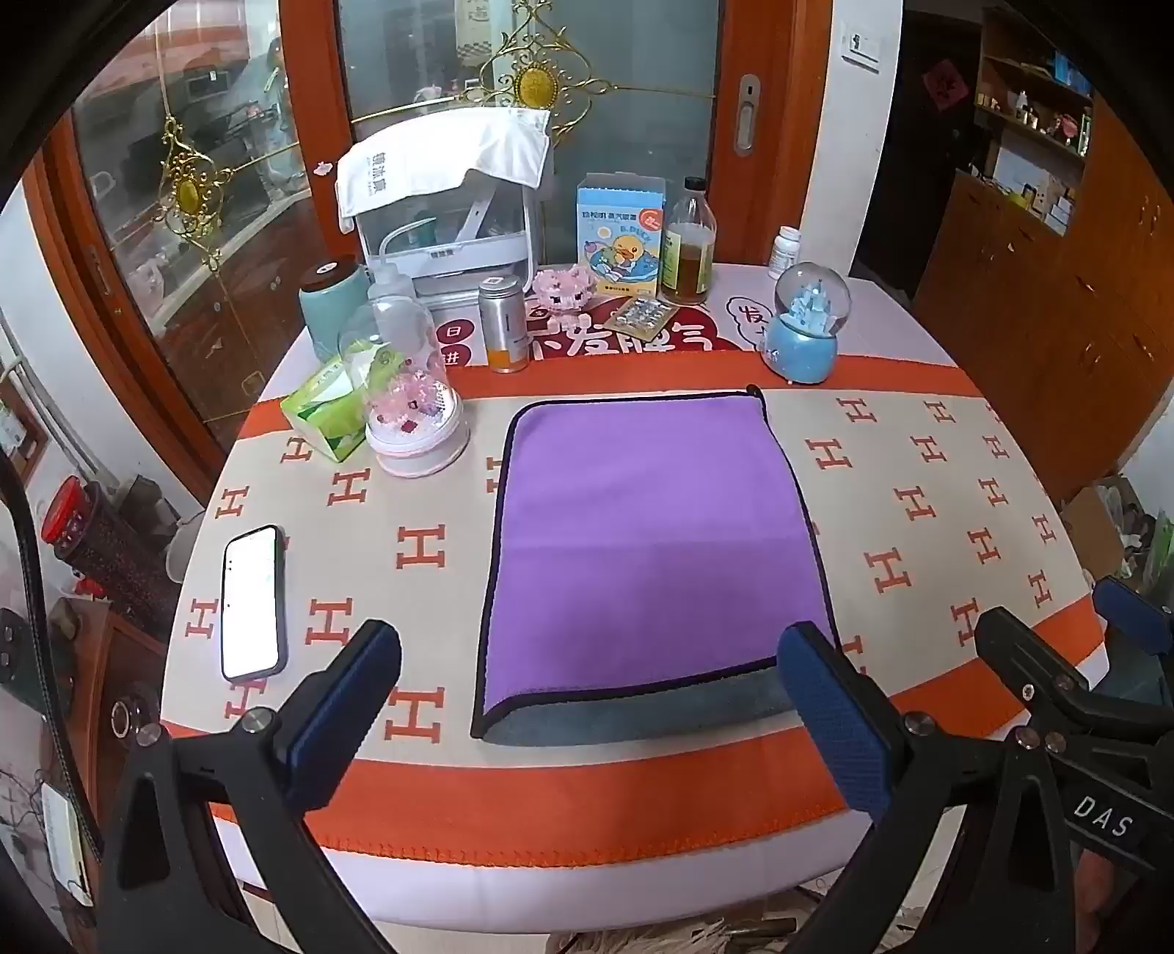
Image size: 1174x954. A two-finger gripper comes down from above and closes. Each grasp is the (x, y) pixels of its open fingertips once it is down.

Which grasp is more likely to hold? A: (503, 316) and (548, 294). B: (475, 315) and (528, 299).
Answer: B

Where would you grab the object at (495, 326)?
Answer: [[471, 311], [533, 302]]

